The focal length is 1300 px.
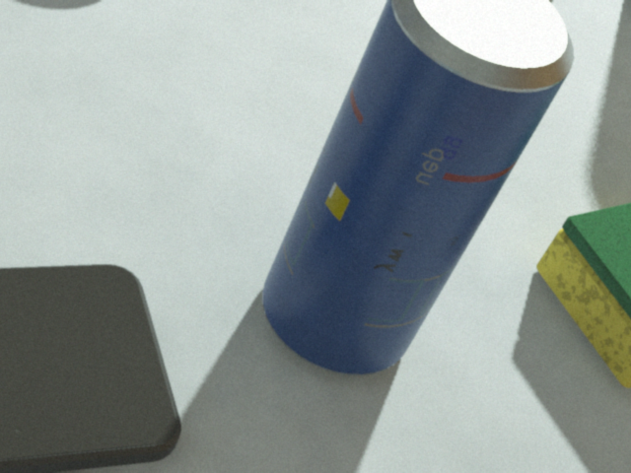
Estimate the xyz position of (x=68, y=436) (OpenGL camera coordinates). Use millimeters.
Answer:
(-70, -56, -368)

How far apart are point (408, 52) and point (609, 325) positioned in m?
0.17

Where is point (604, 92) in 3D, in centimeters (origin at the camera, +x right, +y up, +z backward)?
(13.0, 6.5, -58.4)

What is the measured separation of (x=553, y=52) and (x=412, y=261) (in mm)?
76

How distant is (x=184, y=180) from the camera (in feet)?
1.52

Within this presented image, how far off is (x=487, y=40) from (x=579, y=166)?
0.21 metres

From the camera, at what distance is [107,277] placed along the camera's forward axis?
0.41 meters

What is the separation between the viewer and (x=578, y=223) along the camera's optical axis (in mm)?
468

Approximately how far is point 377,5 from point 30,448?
0.29m

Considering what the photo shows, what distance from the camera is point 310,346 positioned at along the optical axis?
0.41 meters

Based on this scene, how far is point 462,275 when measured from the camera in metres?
0.47

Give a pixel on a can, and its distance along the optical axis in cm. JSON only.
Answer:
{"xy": [410, 173], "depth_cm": 35.7}

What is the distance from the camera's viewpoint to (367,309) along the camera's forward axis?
396 mm

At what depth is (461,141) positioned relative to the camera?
13.63 inches

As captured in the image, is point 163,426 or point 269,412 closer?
point 163,426

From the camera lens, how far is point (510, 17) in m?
0.35
